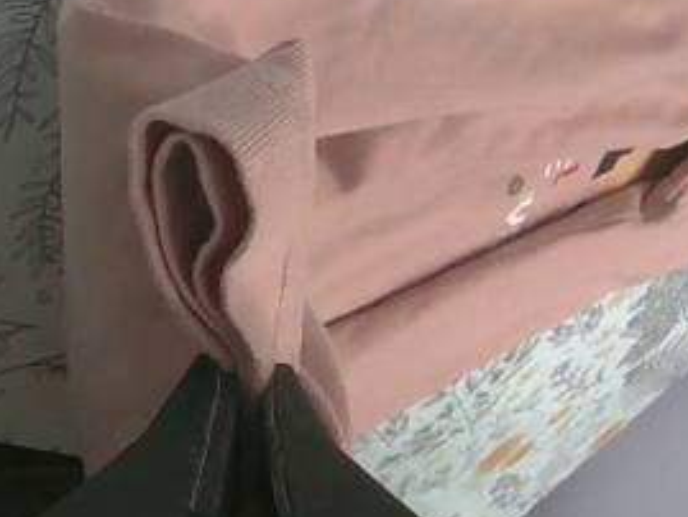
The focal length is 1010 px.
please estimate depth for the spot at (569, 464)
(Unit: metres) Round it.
~0.82 m

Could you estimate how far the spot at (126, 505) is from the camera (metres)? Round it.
~0.09 m

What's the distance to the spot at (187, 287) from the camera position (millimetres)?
~133 mm

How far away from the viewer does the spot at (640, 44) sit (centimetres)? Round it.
~31 cm

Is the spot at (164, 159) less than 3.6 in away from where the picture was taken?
No

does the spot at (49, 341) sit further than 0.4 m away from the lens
No

